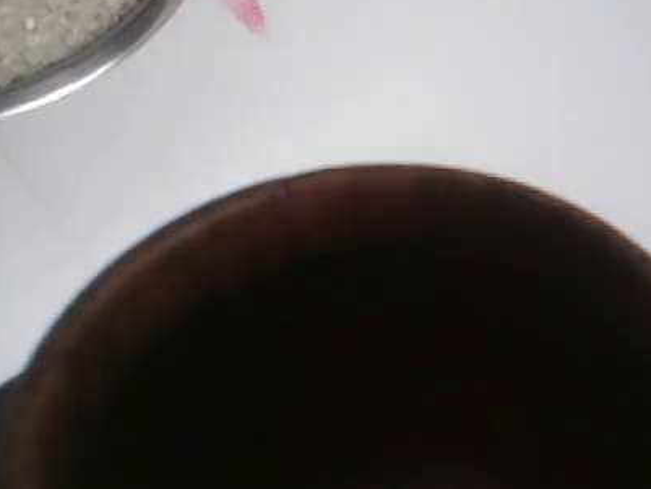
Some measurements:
| estimated 3D distance, point (x=109, y=314) to point (x=52, y=218) | 8.1 in |
| closest between point (x=52, y=218) and point (x=85, y=387) | point (x=85, y=387) |
| point (x=25, y=59) z distance from camera | 9.9 in |
| point (x=569, y=103) farther than point (x=328, y=117) by | 2.6 in |
| camera range to point (x=109, y=314) | 3.6 in |
| 3D dist point (x=489, y=124) to point (x=25, y=59) | 8.4 in |
